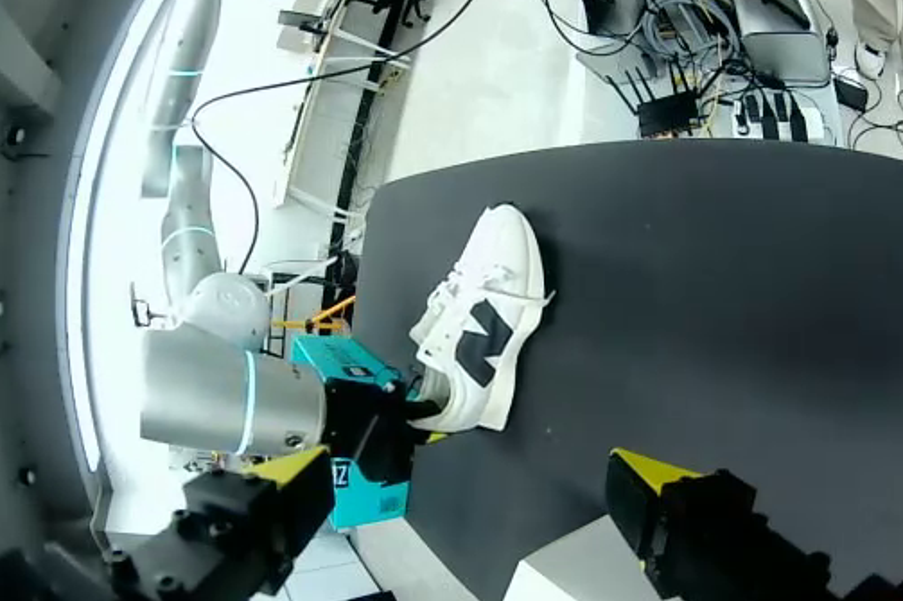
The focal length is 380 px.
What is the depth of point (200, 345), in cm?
25.8
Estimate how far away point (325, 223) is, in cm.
320.9
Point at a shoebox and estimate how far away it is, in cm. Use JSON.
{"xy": [367, 501], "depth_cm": 64.1}
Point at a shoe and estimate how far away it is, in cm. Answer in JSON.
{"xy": [485, 309], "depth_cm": 41.9}
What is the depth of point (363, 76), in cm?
304.4
